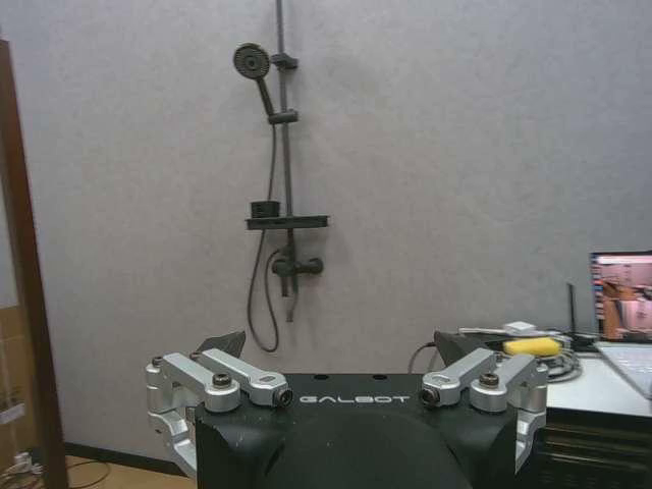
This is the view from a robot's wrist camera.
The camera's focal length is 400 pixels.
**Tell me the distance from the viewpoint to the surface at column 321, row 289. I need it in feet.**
4.8

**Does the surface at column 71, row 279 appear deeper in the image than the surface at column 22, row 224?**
yes

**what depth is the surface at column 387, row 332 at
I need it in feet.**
4.6

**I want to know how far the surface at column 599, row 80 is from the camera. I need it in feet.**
3.7

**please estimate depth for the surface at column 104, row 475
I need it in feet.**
6.0

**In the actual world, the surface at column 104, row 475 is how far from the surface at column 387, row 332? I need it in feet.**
4.9

